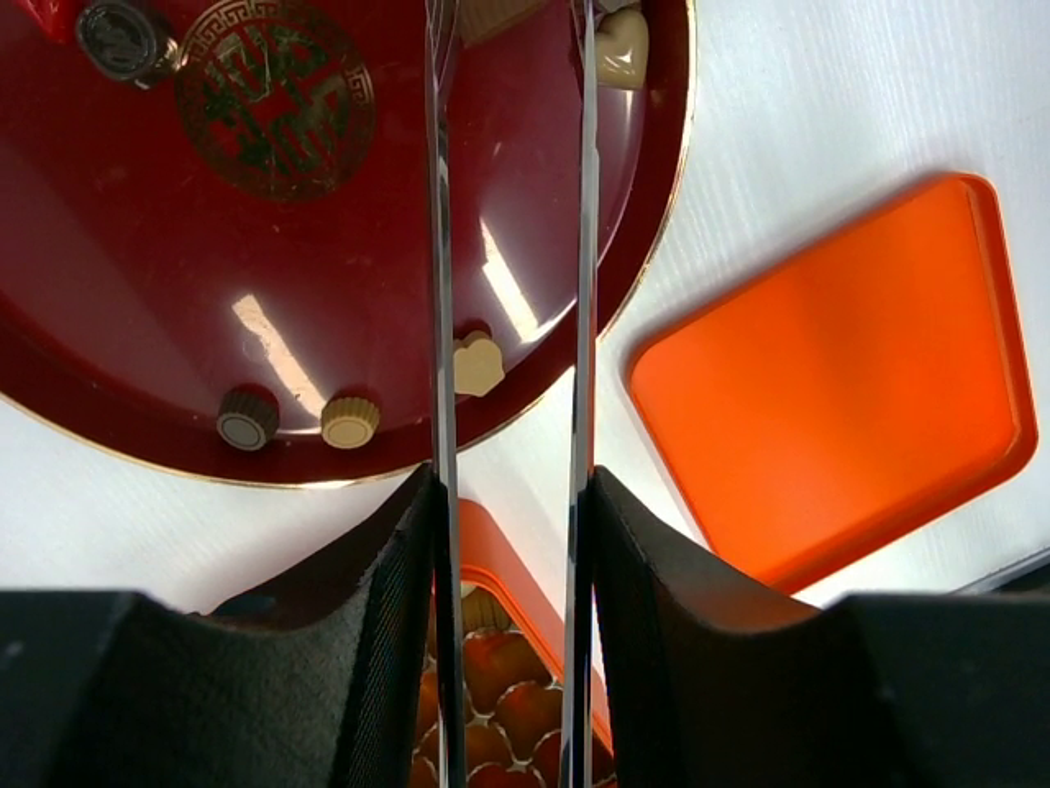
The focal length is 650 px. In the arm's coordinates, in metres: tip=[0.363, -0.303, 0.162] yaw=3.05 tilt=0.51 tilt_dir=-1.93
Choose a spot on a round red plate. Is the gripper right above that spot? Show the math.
Round red plate: pixel (191, 255)
Where the gripper would land: (466, 316)
Error right in the image ≈ -0.107 m
Error up in the image ≈ 0.029 m
Image right, in the arm's axes = (cos(yaw), sin(yaw)) = (cos(3.05), sin(3.05)) = (-0.996, 0.091)
Image up, in the arm's axes = (-sin(yaw), cos(yaw)) = (-0.091, -0.996)
Move = error right × image right + error up × image up = -0.107 × (-0.996, 0.091) + 0.029 × (-0.091, -0.996) = (0.104, -0.039) m
Goal = tip + move = (0.363, -0.303) + (0.104, -0.039) = (0.467, -0.342) m
Distance to move = √(0.104² + (-0.039)²) = 0.111 m
Lined up (within 0.02 m)? 0.111 ≥ 0.02, so no
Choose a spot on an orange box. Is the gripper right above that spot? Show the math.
Orange box: pixel (837, 403)
Where the gripper would land: (466, 316)
Error right in the image ≈ 0.190 m
Error up in the image ≈ -0.053 m
Image right, in the arm's axes = (cos(yaw), sin(yaw)) = (cos(3.05), sin(3.05)) = (-0.996, 0.091)
Image up, in the arm's axes = (-sin(yaw), cos(yaw)) = (-0.091, -0.996)
Move = error right × image right + error up × image up = 0.190 × (-0.996, 0.091) + (-0.053) × (-0.091, -0.996) = (-0.184, 0.070) m
Goal = tip + move = (0.363, -0.303) + (-0.184, 0.070) = (0.179, -0.233) m
Distance to move = √((-0.184)² + 0.070²) = 0.197 m
Lined up (within 0.02 m)? 0.197 ≥ 0.02, so no
